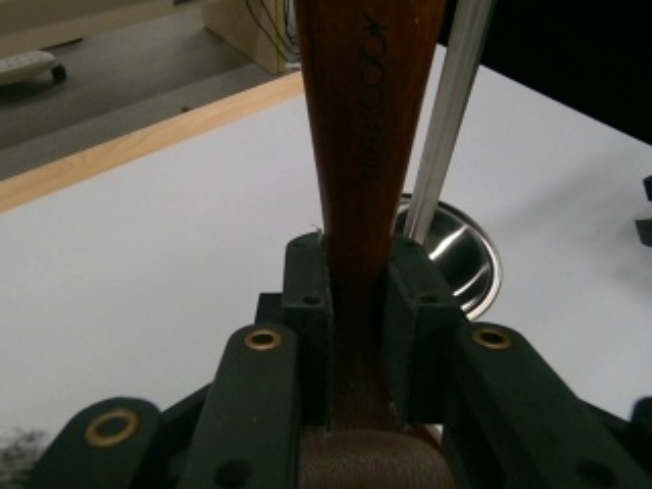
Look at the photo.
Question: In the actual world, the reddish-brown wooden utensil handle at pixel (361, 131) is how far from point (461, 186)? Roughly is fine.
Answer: 38 centimeters

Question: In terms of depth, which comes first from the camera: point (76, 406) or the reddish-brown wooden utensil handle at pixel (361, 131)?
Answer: The reddish-brown wooden utensil handle at pixel (361, 131)

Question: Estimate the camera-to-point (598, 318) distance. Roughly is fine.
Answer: 34 centimeters

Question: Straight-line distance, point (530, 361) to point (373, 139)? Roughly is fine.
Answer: 4 centimeters

